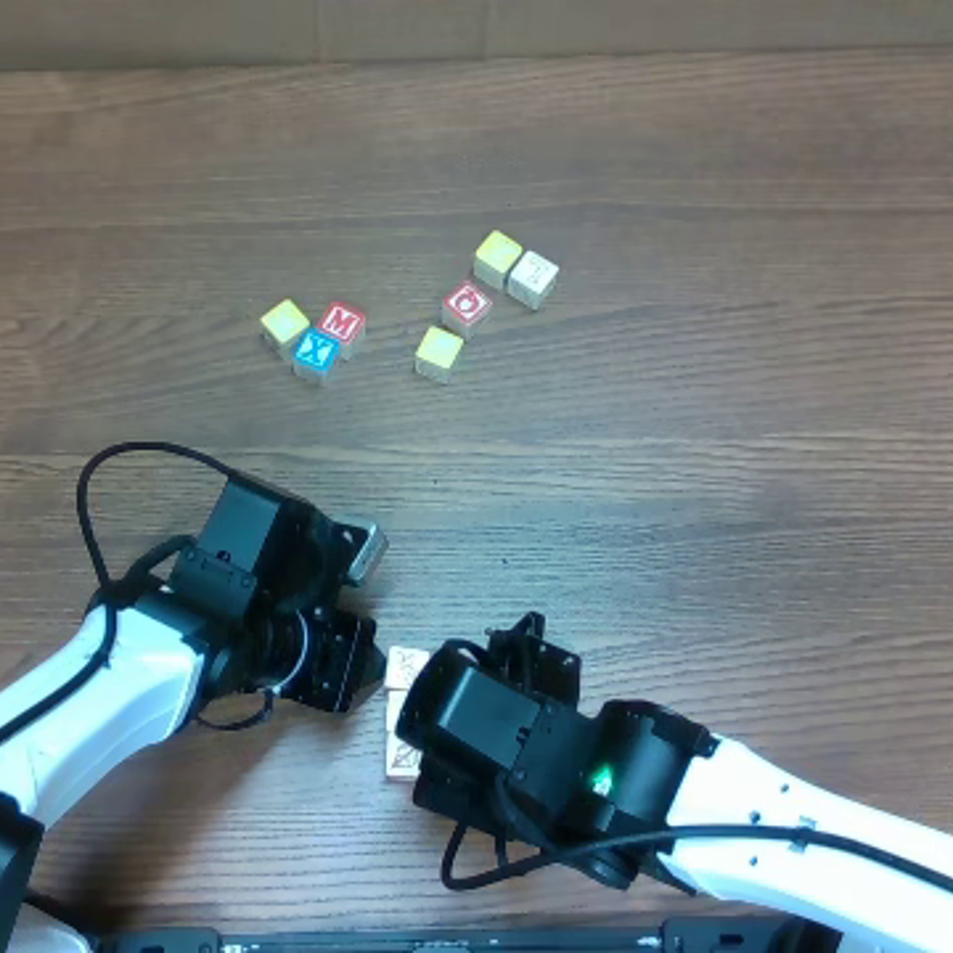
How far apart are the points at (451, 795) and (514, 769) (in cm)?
12.5
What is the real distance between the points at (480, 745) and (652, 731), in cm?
8.7
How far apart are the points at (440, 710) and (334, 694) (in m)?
0.179
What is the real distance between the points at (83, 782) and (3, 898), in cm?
10.3
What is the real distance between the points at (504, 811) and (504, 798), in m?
0.013
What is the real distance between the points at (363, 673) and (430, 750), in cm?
24.0
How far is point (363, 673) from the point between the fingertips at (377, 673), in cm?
1.3
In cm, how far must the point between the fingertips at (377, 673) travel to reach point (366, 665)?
1.8
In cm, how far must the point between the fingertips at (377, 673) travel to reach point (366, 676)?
1.8
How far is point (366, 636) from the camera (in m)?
0.782
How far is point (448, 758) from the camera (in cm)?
63.3
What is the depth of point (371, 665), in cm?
86.2
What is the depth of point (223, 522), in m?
0.702
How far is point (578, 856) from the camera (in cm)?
57.1
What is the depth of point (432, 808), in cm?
71.8
